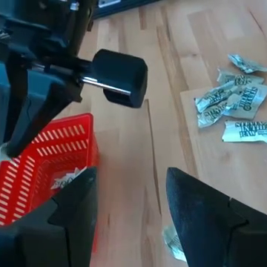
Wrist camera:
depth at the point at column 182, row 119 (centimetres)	31.3
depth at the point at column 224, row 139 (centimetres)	27.8
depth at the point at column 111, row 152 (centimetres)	30.5
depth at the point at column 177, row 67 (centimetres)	37.2
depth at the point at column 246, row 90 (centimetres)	30.2
